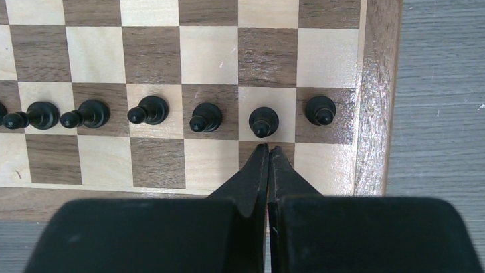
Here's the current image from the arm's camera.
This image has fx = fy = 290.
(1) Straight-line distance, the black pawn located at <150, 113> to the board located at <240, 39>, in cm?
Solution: 5.9 cm
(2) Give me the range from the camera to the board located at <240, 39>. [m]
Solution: 0.148 m
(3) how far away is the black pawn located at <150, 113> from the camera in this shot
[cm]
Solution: 14.7 cm
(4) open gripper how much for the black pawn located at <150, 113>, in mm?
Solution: 14 mm
